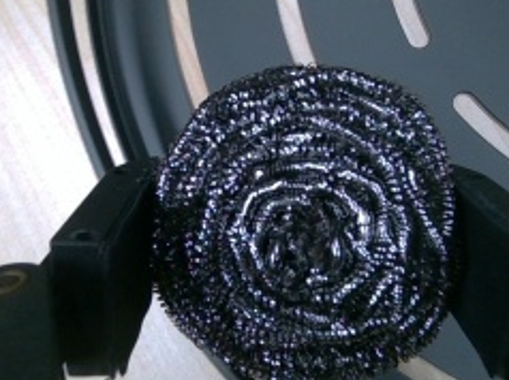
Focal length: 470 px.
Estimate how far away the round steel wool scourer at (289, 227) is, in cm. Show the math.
Real span ≈ 4.5 cm
Endpoints: (157, 227), (452, 227)
Span in the image = 452 − 157 = 295 px
Depth = focal length × real span ÷ span in the image = 470 × 4.5 ÷ 295 = 7.2 cm
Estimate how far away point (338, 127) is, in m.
0.068
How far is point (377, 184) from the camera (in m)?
0.067
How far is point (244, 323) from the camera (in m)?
0.068
